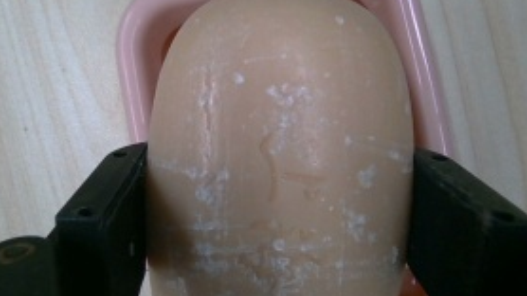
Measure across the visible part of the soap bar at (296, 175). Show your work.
Real size ≈ 5.1 cm
Opposite edges: (148, 175), (410, 175)
Size in pixels = 410 - 148 = 262 px
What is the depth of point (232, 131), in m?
0.07
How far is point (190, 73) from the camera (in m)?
0.08
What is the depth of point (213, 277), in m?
0.07
